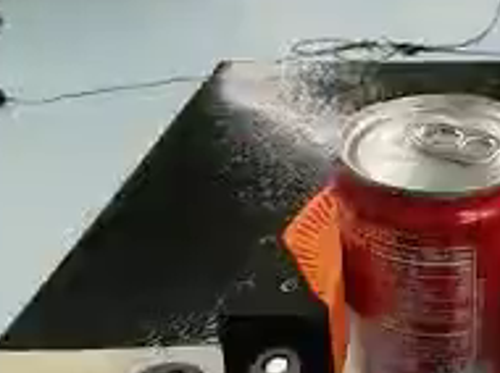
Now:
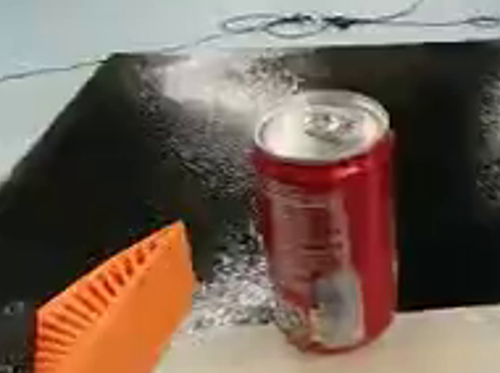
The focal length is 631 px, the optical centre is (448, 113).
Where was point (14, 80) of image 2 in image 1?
[102, 93]
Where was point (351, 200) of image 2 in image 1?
moved
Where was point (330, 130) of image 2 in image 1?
moved
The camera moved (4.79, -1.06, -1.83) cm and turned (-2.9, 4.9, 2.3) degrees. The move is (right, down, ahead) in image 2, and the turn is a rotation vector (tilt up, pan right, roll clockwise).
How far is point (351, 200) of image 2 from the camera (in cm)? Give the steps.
In image 1: it moved, so can't triangulate
Depth by eye ≈ 25.3 cm
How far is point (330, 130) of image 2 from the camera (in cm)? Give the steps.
In image 1: it moved, so can't triangulate
Depth by eye ≈ 25.9 cm
